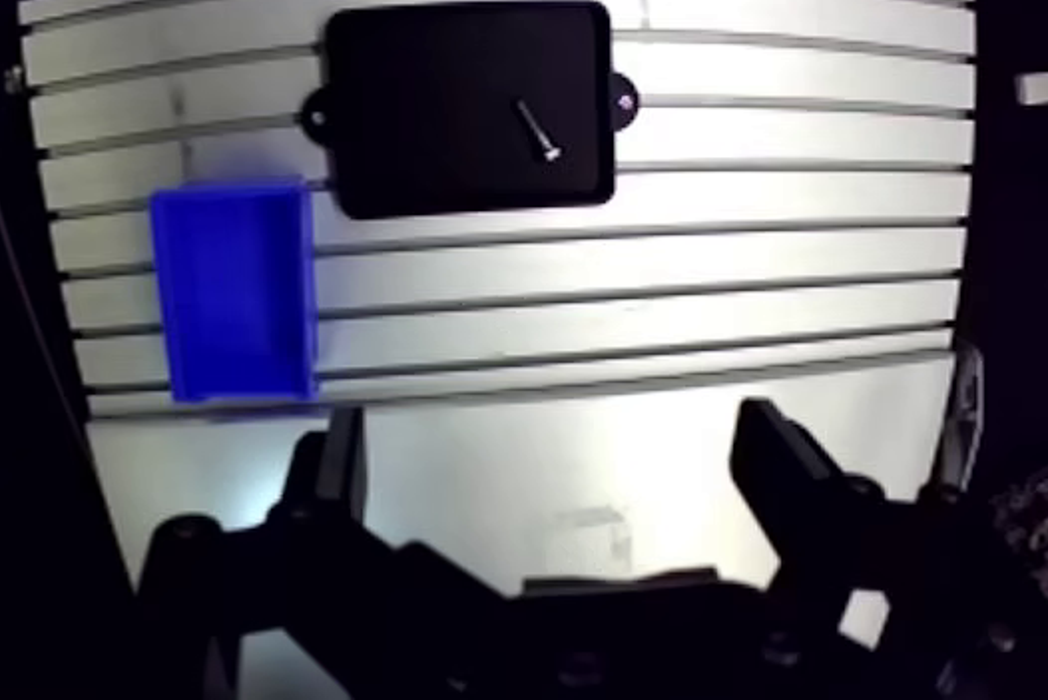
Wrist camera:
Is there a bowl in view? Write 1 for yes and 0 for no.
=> 0
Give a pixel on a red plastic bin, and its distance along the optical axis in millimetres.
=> Can't see any red plastic bin
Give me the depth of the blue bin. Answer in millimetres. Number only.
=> 570
